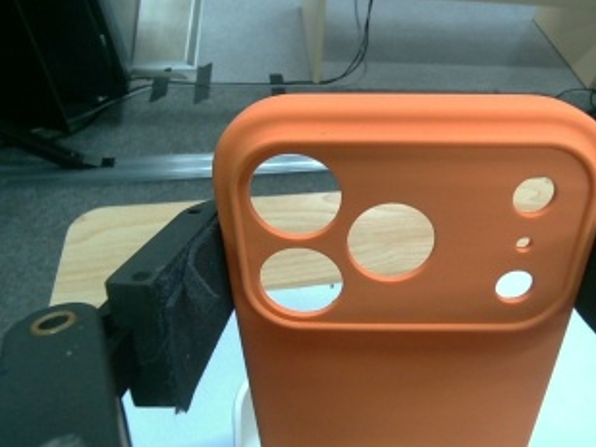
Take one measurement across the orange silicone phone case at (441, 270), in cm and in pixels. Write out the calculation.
Actual size ≈ 7.2 cm
Edges: (230, 270), (581, 270)
Size in the image = 581 − 230 = 351 px
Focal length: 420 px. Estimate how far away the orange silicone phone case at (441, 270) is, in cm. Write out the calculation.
Depth = focal length × actual size ÷ size in the image = 420 × 7.2 ÷ 351 = 8.6 cm
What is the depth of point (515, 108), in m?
0.07
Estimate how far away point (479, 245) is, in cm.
8.2
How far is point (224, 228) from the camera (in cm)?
8.3
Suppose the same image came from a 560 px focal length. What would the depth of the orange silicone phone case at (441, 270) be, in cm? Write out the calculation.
Depth = focal length × actual size ÷ size in the image = 560 × 7.2 ÷ 351 = 11.5 cm
